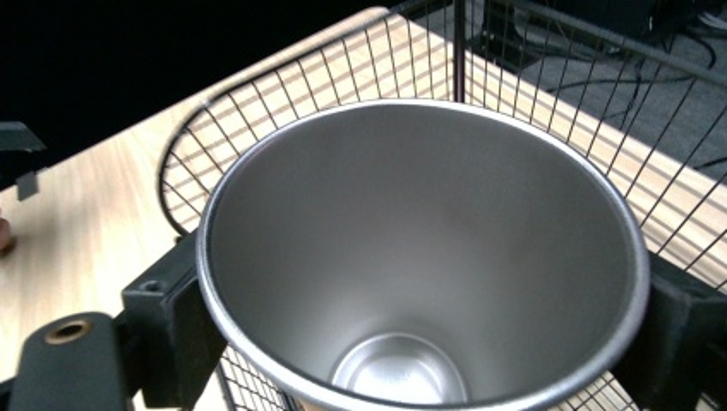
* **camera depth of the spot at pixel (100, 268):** 34cm
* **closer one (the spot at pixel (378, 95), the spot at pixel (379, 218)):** the spot at pixel (379, 218)
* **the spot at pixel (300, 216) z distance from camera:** 10cm
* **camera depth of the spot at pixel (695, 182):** 28cm
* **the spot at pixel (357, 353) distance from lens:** 13cm
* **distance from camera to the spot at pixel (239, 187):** 8cm
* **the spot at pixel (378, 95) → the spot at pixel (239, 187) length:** 35cm
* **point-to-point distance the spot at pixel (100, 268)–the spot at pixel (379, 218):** 34cm
